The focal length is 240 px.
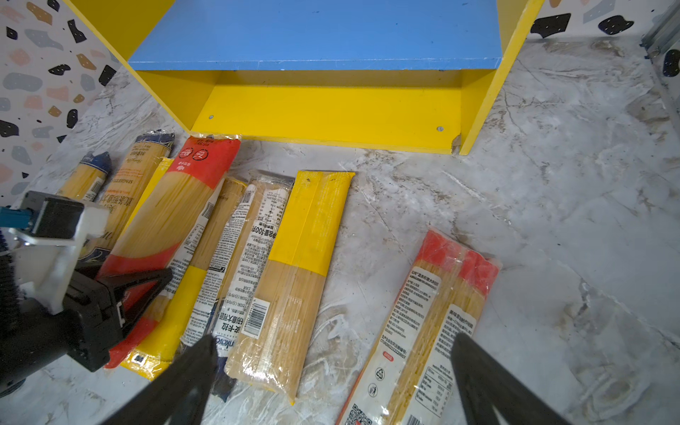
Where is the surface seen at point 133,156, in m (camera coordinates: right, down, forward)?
(-0.367, -0.092, 0.433)

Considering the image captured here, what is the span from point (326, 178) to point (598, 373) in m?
0.355

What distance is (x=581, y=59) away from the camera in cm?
39.9

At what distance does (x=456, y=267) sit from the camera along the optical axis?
267 millimetres

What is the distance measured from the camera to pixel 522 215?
30.9cm

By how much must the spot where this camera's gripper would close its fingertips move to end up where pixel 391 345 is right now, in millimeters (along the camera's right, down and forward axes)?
(61, 82, 156)

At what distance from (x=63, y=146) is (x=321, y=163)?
60.1 centimetres

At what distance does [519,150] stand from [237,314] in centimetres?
44.3

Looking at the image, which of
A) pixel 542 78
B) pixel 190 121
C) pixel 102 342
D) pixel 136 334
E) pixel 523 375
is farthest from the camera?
pixel 190 121

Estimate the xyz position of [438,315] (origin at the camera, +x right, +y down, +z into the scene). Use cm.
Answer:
(10.9, 10.3, 25.0)

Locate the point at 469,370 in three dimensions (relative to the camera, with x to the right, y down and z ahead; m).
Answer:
(0.046, 0.051, 0.082)

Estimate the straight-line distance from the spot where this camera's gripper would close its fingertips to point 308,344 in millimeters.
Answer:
219

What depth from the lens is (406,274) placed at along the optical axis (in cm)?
30.3

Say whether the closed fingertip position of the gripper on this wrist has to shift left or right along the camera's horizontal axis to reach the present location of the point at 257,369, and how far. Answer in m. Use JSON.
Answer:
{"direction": "left", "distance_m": 0.085}

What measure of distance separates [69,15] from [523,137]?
1013 millimetres

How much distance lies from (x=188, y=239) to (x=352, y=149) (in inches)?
10.73

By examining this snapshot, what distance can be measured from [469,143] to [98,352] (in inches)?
18.66

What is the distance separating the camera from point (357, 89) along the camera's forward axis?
17.09 inches

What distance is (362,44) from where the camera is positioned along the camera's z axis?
279mm

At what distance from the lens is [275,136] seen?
1.400ft

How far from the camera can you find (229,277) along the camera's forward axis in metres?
0.309

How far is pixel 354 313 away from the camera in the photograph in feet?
0.970

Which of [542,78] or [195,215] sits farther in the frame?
[542,78]

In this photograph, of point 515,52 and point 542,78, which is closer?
point 515,52

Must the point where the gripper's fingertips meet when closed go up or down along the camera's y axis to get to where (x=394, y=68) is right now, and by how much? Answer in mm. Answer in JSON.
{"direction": "up", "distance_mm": 199}

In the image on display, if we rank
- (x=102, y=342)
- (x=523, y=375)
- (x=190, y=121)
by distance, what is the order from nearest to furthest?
(x=102, y=342)
(x=523, y=375)
(x=190, y=121)

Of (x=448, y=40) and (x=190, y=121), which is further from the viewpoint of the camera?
(x=190, y=121)
